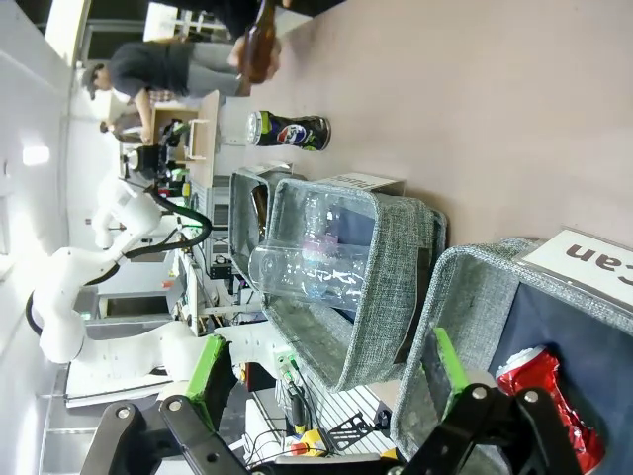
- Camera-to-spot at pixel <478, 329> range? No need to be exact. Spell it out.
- thirty-two centimetres
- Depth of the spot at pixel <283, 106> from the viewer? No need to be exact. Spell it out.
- seventy-six centimetres
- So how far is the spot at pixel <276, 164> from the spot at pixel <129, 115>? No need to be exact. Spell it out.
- four hundred sixty-two centimetres
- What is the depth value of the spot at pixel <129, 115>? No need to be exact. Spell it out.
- four hundred thirty centimetres
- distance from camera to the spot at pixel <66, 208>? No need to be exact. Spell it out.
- four hundred twenty-four centimetres
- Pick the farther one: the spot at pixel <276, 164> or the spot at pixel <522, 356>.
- the spot at pixel <276, 164>
